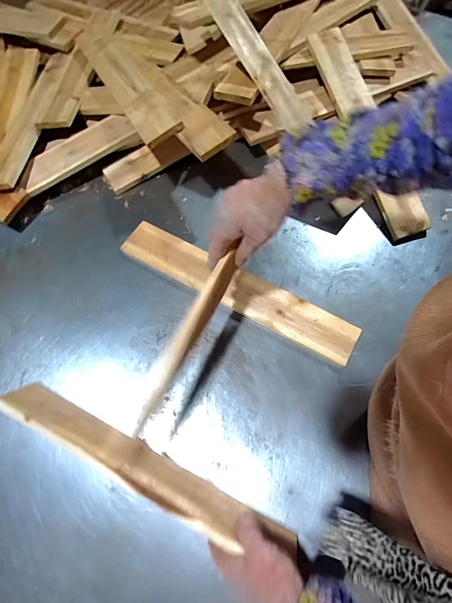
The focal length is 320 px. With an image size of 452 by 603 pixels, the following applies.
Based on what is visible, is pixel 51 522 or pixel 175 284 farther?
pixel 175 284

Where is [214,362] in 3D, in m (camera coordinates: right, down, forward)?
(-0.021, 0.110, 0.578)

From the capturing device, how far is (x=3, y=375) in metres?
0.558

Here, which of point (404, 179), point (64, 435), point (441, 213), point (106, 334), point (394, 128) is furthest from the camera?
point (441, 213)

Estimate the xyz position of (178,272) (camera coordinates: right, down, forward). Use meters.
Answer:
(-0.093, -0.057, 0.634)

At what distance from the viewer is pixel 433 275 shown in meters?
0.633

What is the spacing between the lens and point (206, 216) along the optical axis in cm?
70.6

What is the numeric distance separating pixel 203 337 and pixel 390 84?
2.370 ft

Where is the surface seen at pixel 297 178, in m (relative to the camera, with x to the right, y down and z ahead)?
(0.082, -0.141, 0.370)

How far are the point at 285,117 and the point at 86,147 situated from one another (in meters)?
0.428

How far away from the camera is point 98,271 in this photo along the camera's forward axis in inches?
25.88

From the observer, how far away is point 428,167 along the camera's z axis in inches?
13.81

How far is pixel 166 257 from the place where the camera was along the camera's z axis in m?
0.642

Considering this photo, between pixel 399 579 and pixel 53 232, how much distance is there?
0.756 metres

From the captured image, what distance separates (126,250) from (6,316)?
25.3 cm

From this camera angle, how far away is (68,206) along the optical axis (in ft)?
2.329

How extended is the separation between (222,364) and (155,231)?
0.305 m

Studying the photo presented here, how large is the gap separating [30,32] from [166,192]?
59.7cm

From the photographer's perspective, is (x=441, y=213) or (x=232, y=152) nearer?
(x=441, y=213)

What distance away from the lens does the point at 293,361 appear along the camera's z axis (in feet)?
1.892

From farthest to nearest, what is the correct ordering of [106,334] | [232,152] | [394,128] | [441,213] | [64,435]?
[232,152], [441,213], [106,334], [64,435], [394,128]

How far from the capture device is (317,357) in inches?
22.81
